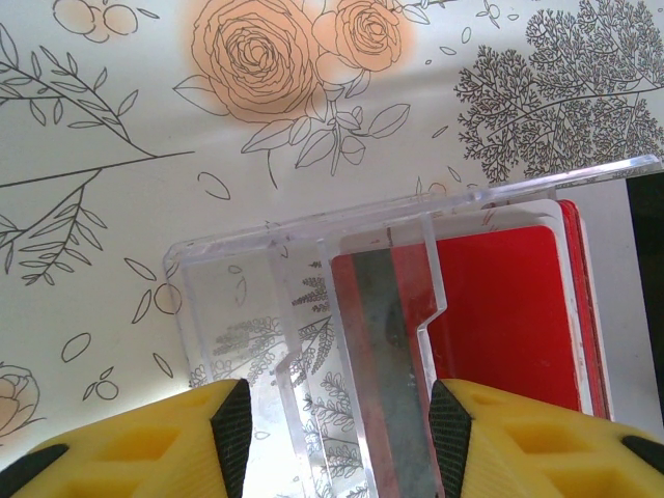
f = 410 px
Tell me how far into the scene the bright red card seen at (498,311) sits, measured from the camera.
Relative to the camera, the bright red card seen at (498,311) sits at a depth of 9.3 cm.

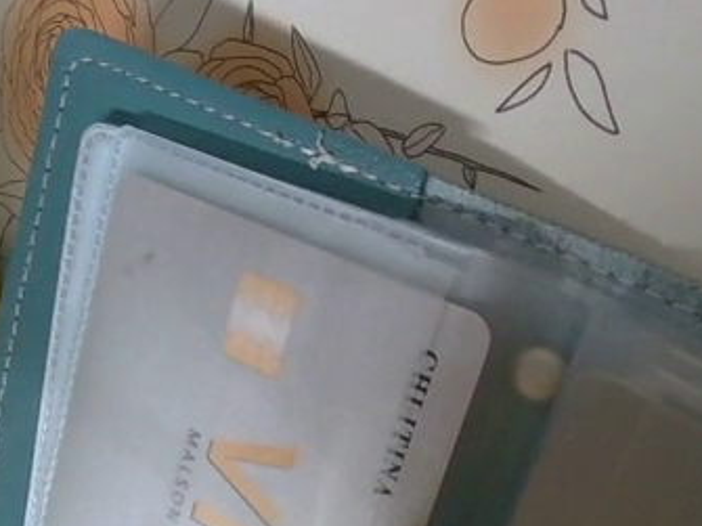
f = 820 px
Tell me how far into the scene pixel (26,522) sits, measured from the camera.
Relative to the camera, pixel (26,522) sits at a depth of 12.3 cm.

